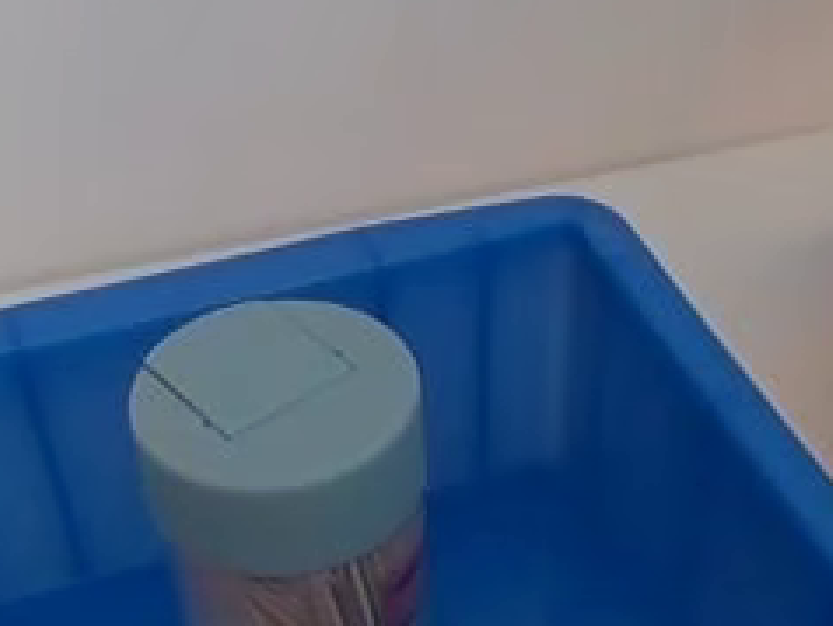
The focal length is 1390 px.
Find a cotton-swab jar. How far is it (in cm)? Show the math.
Pixel: (278, 407)
Endpoints: (170, 542), (421, 526)
Apparent size = sqrt((421 - 170)^2 + (542 - 526)^2) = 252 px
Actual size: about 4.1 cm
Distance from the camera = focal length * actual size / apparent size = 1390 * 4.1 / 252 = 22.6 cm
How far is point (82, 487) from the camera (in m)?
0.28
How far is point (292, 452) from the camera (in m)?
0.21
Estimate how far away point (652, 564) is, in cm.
27.9
